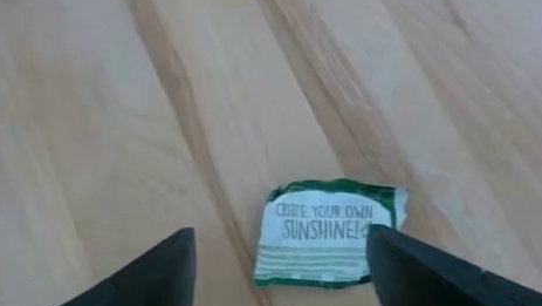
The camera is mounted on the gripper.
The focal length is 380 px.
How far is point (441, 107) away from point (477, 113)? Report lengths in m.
About 0.013 m, straight-line.

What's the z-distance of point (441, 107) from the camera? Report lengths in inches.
5.6 in.

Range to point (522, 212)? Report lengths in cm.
About 13.4 cm from the camera.

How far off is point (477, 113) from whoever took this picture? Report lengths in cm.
Approximately 14.3 cm.

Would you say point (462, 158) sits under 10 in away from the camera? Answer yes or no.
Yes

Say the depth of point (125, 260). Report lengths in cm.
About 11.9 cm.

